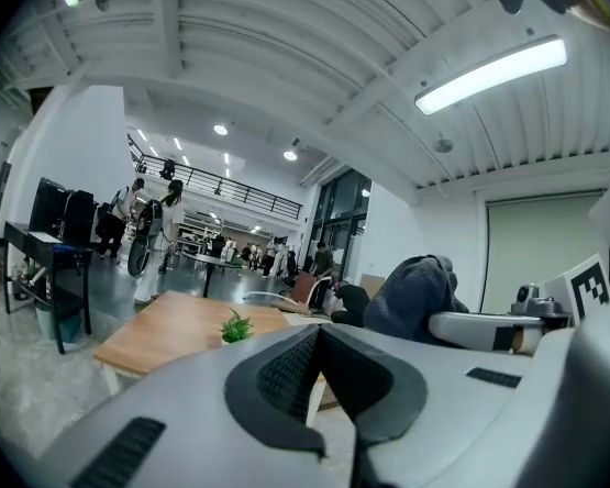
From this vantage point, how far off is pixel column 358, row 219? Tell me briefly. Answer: Its depth is about 4.6 m.
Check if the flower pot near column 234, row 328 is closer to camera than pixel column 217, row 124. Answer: yes
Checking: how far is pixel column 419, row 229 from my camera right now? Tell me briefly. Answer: The depth is 2.5 m.
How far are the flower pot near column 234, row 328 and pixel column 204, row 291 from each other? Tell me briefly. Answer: Looks like 1.6 m.
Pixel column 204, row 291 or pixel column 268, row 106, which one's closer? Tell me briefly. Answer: Closer: pixel column 268, row 106
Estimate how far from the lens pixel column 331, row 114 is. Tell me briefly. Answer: 1.6 m or so.
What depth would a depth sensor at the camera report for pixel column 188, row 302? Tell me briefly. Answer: Maybe 1.2 m.
